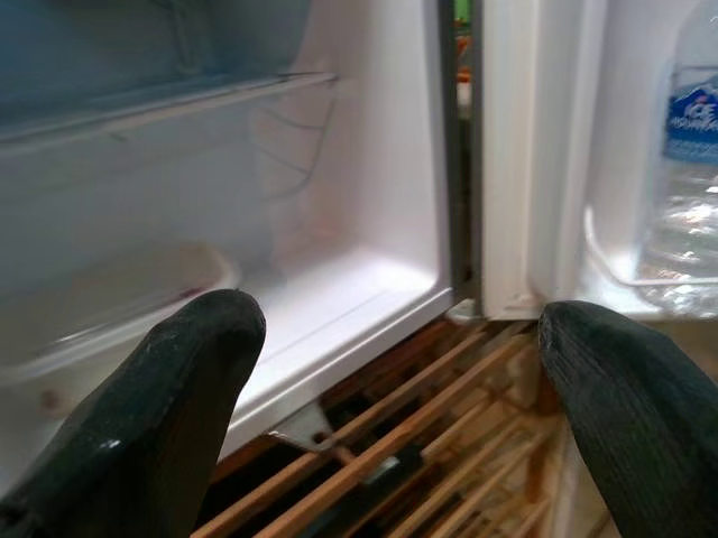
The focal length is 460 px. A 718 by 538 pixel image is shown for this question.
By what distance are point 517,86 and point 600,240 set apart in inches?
4.85

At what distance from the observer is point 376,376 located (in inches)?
15.40

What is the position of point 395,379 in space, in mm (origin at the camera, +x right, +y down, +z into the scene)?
(31, 98, 405)

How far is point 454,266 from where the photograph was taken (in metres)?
0.411

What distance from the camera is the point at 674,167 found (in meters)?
0.261

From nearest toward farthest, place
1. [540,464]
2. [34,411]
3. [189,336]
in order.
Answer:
[189,336] < [34,411] < [540,464]

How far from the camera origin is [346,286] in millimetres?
435

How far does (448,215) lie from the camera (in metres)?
0.387

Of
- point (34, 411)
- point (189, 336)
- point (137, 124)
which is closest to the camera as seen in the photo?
point (189, 336)

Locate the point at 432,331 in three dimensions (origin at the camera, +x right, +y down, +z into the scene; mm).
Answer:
(66, 58, 424)

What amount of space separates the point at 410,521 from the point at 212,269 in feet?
1.021

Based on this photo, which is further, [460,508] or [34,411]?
[460,508]

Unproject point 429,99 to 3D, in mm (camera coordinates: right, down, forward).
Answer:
(52, -129, 344)

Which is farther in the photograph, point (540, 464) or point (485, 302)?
point (540, 464)

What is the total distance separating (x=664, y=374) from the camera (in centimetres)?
6.5

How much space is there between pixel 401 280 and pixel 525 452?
29.0cm

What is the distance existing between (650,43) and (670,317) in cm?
17.2

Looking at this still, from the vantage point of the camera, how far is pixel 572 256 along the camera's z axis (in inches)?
11.72

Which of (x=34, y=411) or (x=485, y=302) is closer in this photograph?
(x=34, y=411)

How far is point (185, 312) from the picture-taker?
0.080m

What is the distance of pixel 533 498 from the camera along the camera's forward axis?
647 millimetres

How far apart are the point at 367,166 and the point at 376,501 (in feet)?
1.078

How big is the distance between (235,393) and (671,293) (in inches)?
12.01
